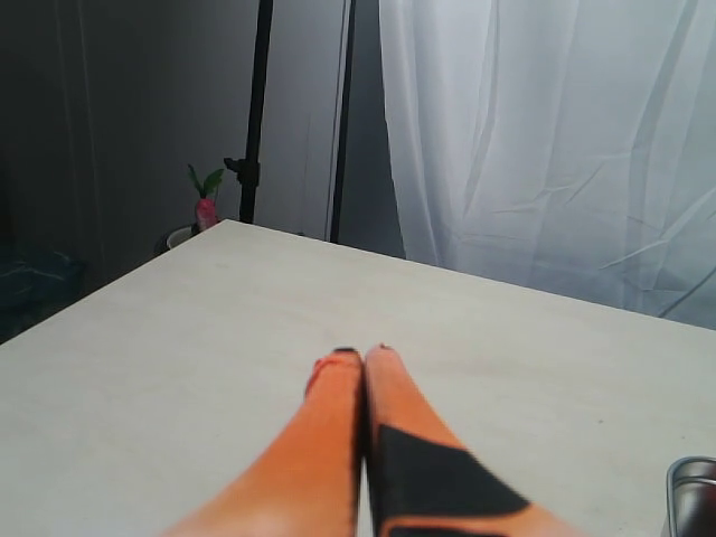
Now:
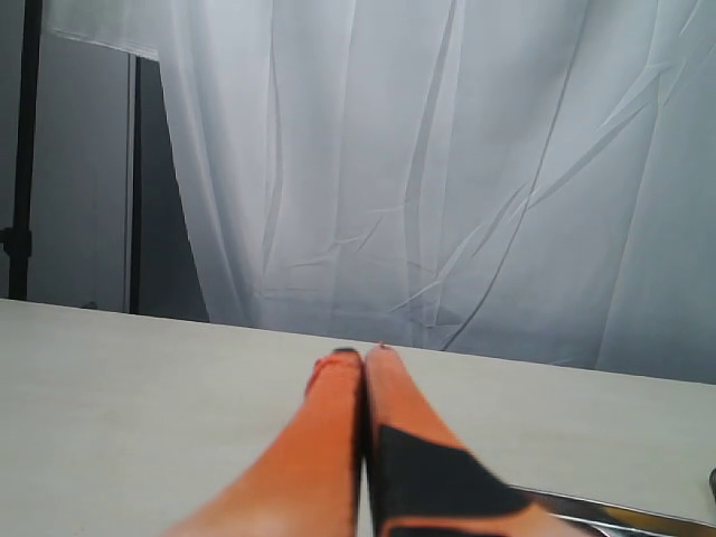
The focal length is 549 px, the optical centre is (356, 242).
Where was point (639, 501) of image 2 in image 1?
out of view
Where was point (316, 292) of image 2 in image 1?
[517, 241]
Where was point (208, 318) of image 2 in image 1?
[405, 254]
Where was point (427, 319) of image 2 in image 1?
[645, 281]
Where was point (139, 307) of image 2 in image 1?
[338, 239]
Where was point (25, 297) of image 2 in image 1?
[252, 220]
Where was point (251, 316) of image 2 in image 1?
[446, 258]
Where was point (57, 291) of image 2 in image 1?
[271, 219]
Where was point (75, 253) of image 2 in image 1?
[287, 186]
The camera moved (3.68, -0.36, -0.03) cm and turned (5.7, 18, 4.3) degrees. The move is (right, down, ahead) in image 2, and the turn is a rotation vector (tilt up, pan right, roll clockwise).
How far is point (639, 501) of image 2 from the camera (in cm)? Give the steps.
Same point in image 1: out of view, so can't triangulate
Depth: about 48.6 cm
